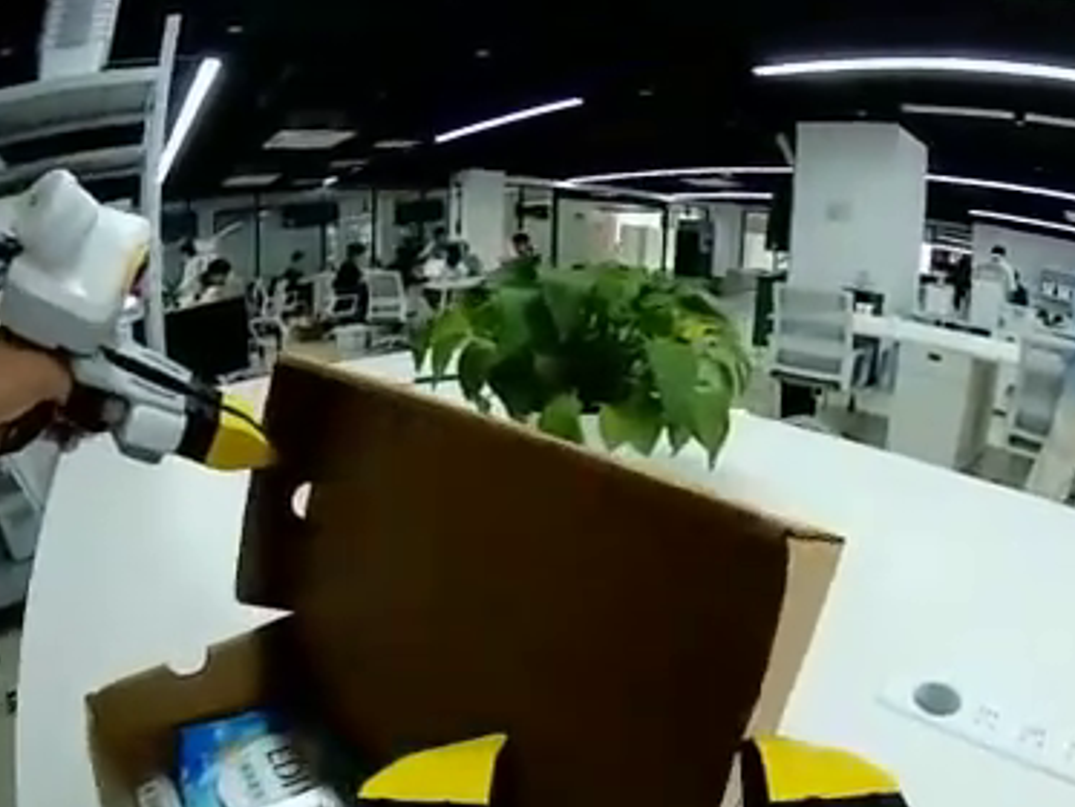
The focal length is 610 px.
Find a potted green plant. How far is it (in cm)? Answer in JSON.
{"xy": [618, 355], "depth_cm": 59.5}
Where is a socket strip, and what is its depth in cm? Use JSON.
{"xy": [1067, 753], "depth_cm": 32.5}
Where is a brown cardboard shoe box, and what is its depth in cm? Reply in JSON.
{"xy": [479, 574], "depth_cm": 21.0}
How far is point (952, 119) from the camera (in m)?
4.11
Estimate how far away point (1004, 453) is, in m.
2.73
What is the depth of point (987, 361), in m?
2.65
